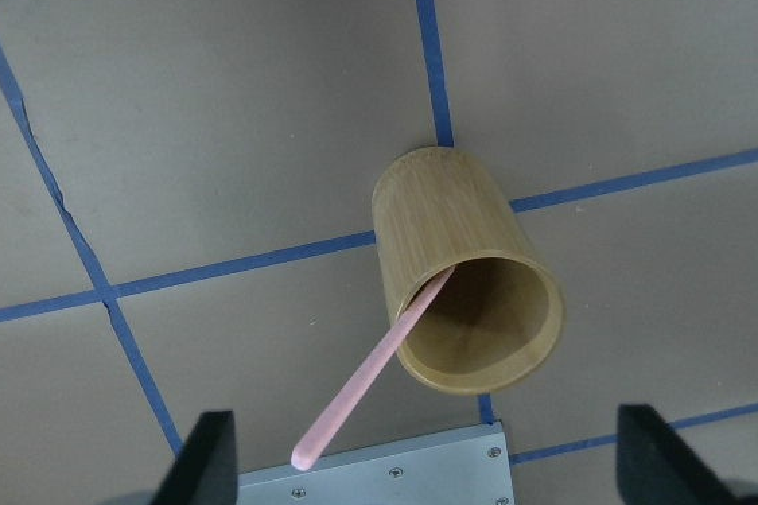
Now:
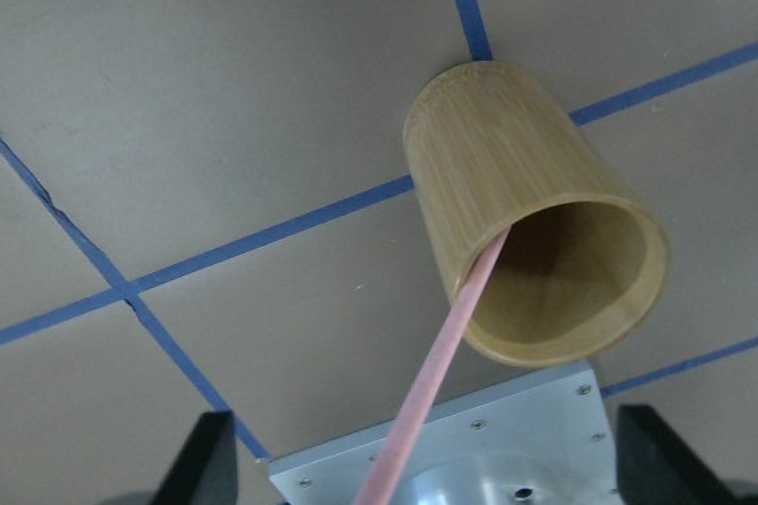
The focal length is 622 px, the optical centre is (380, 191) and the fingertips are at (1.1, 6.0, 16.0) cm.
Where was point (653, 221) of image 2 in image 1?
[555, 283]
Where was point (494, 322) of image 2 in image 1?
[424, 352]
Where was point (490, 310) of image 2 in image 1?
[422, 342]
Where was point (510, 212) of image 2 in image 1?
[449, 257]
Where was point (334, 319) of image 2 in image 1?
[286, 350]
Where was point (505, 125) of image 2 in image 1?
[455, 197]
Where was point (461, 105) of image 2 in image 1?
[423, 177]
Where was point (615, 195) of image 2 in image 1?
[528, 258]
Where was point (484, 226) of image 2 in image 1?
[427, 267]
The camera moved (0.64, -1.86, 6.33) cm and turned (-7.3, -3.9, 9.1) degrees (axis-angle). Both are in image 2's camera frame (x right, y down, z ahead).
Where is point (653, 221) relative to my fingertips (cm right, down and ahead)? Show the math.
In image 1: (555, 283)
Lens distortion: small
With the camera's turn undone = (555, 283) rotated by (7.3, 3.9, -9.1) degrees = (606, 172)
Disparity in y = 172 - 221 = -49 px
Pixels from centre = 172 - 191 = -19 px
Depth = (focal length * move down - pixels from centre * move ahead) / disparity = (622 * (-1.86) - (-19) * 6.33) / (-49) = (-1156.92 - (-120.27)) / (-49) = -1036.65 / (-49) = 21.2 cm
Right of the camera = (x - centre x) * depth / focal length = (653 - 380) * 21.2 / 622 = 9.3 cm
Down from the camera = (y - centre y) * depth / focal length = (221 - 191) * 21.2 / 622 = 1.0 cm
From the fingertips = (right, down, depth) - fingertips = (9.3, 1.0, 21.2) - (1.1, 6.0, 16.0) = (8.2, -5.0, 5.2) cm
Between the fingers? no
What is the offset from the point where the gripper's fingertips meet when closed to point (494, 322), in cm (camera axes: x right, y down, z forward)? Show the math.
In image 1: (424, 352)
Lens distortion: small
With the camera's turn undone = (424, 352) rotated by (7.3, 3.9, -9.1) degrees = (484, 259)
Disparity in y = 259 - 322 = -63 px
Pixels from centre = 259 - 191 = 68 px
Depth = (focal length * move down - pixels from centre * move ahead) / disparity = (622 * (-1.86) - 68 * 6.33) / (-63) = (-1156.92 - 430.44) / (-63) = -1587.36 / (-63) = 25.2 cm
Right of the camera = (x - centre x) * depth / focal length = (494 - 380) * 25.2 / 622 = 4.6 cm
Down from the camera = (y - centre y) * depth / focal length = (322 - 191) * 25.2 / 622 = 5.3 cm
From the fingertips = (right, down, depth) - fingertips = (4.6, 5.3, 25.2) - (1.1, 6.0, 16.0) = (3.5, -0.7, 9.2) cm
Between the fingers? no
